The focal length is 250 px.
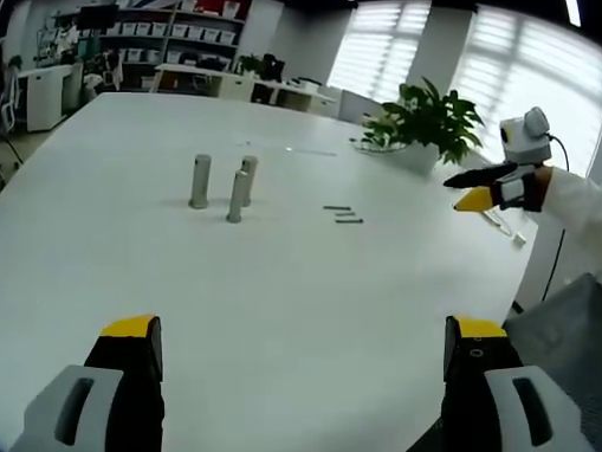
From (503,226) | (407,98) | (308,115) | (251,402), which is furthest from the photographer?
(308,115)

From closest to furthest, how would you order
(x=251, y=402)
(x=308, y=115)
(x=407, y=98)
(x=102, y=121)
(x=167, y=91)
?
(x=251, y=402), (x=102, y=121), (x=407, y=98), (x=308, y=115), (x=167, y=91)

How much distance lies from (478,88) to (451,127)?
195.8cm

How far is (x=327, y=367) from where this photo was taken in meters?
0.177

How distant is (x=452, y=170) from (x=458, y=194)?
602mm

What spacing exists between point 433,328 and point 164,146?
519 mm

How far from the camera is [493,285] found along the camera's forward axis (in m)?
0.351

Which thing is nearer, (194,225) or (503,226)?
(194,225)

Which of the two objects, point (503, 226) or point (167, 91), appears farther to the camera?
point (167, 91)

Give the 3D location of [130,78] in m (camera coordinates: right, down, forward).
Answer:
(-3.287, -2.763, 3.340)

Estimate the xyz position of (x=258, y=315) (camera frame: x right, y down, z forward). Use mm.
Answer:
(-36, 76, 202)

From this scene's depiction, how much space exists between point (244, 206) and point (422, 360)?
284 mm

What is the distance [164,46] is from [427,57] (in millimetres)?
4438

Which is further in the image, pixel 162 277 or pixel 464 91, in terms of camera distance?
pixel 464 91

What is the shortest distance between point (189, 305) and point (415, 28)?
372.2cm

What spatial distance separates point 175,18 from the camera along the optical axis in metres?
3.030

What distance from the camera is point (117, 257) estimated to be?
0.625 ft

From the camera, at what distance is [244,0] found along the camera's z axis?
3401 mm

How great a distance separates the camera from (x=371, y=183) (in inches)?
22.16

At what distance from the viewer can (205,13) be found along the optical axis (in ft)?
10.514

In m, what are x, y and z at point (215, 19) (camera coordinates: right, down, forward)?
(-1.659, -3.961, 3.399)

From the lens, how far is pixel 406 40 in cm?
244.4

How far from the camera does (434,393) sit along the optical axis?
0.169 meters
